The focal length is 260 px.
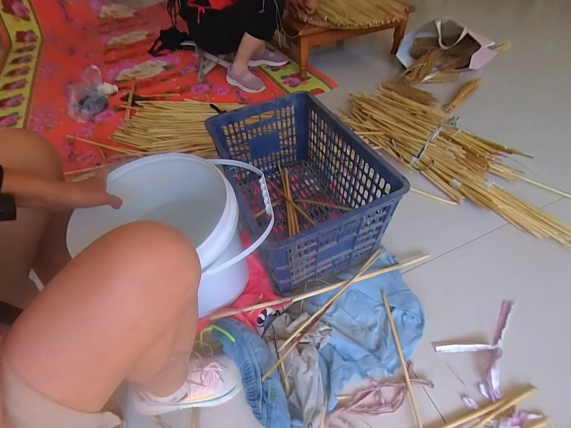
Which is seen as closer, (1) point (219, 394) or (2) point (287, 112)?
(1) point (219, 394)

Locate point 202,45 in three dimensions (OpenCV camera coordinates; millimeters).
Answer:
(-467, -941, 1446)

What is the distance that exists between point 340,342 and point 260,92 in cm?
127.5

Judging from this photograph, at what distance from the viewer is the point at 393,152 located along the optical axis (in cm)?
100.3

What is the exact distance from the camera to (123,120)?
1253 millimetres

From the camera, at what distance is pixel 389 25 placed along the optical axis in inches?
51.61

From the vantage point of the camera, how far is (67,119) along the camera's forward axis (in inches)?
50.51

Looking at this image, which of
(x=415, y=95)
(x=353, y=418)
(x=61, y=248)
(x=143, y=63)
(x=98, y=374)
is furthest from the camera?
(x=143, y=63)

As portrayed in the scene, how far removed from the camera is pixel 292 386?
57.1 cm

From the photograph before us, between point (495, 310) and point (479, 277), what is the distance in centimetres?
9.3

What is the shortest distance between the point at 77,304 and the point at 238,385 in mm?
463

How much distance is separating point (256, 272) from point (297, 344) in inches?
9.30

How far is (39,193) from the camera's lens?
1.296ft

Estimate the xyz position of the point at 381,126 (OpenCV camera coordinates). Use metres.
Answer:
(0.394, -0.357, 1.054)

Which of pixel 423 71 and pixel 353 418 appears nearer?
pixel 353 418

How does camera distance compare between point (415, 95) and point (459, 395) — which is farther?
point (415, 95)

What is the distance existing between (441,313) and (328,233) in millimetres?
399

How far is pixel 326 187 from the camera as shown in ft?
2.97

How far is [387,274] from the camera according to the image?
69.8 centimetres

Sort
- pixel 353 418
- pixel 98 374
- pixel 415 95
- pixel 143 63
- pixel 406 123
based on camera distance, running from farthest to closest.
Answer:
1. pixel 143 63
2. pixel 415 95
3. pixel 406 123
4. pixel 353 418
5. pixel 98 374

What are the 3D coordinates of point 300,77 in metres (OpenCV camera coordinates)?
(0.082, -0.772, 1.462)

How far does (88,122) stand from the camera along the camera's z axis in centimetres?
127.8

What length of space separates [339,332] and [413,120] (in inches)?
34.37
